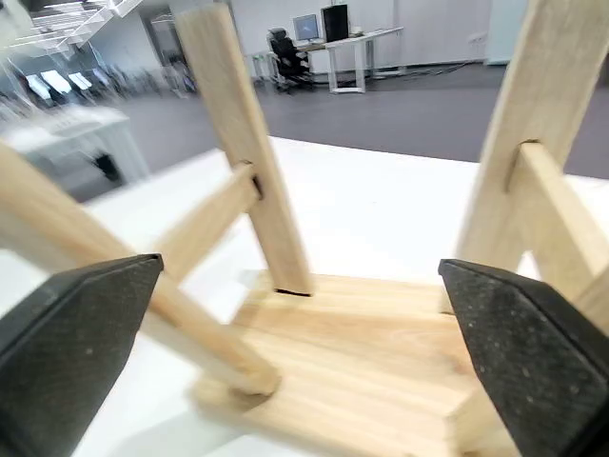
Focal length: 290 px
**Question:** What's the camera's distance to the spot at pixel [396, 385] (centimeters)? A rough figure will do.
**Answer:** about 18 centimeters

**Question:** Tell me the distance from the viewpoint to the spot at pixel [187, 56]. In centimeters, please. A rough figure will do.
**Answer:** about 17 centimeters

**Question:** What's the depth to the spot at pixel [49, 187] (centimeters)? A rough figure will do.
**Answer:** about 10 centimeters

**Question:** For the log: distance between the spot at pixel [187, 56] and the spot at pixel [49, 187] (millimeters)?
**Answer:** about 118 millimeters

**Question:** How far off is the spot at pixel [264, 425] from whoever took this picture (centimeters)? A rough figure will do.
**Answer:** about 18 centimeters

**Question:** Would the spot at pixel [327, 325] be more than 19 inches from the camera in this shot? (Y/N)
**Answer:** N

